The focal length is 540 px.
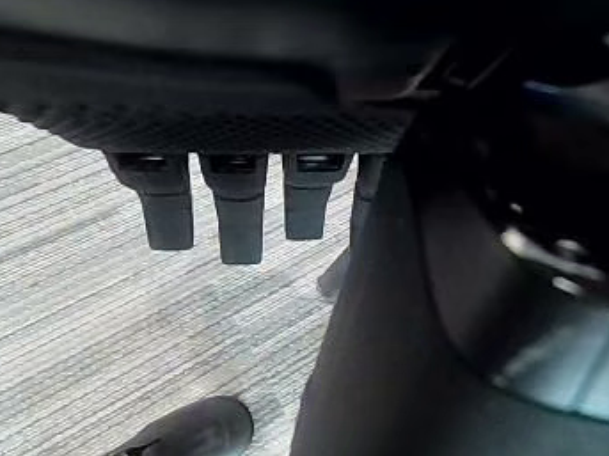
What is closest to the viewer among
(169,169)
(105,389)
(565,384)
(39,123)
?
(565,384)

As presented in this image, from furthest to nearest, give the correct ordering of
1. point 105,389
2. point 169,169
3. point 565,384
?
1. point 105,389
2. point 169,169
3. point 565,384

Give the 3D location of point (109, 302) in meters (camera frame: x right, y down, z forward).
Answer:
(-0.208, 0.079, 0.577)

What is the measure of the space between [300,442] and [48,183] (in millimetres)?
587

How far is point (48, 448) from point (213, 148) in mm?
567

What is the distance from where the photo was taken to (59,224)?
58.5 centimetres

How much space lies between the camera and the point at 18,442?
1.778 ft

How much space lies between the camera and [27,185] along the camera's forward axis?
588mm

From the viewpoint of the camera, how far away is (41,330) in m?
0.562

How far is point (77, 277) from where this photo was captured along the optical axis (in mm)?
577

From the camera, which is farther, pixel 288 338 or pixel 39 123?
pixel 288 338

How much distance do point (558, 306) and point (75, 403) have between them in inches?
23.34

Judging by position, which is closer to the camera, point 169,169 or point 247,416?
point 169,169

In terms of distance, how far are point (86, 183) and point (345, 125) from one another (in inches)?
22.86

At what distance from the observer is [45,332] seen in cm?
56.3

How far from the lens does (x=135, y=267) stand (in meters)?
0.589

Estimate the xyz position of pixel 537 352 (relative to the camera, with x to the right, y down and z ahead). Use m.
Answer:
(0.022, 0.012, 0.052)

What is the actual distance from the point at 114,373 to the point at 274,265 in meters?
0.202

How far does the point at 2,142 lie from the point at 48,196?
0.080 meters

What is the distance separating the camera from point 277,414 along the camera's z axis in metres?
0.589

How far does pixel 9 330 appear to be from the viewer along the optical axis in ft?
1.830

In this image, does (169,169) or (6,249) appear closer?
(169,169)

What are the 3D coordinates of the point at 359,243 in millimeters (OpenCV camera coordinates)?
(8, 2, 75)
